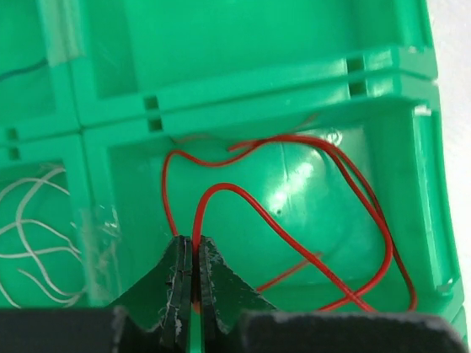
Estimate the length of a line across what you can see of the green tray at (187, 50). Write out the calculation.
True span ~ 17.6 cm
Edge pixels: (74, 61), (427, 12)
Apparent span = sqrt((427 - 74)**2 + (61 - 12)**2) = 356 px
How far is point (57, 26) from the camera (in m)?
0.166
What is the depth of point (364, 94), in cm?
15.1
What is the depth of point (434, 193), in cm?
18.6
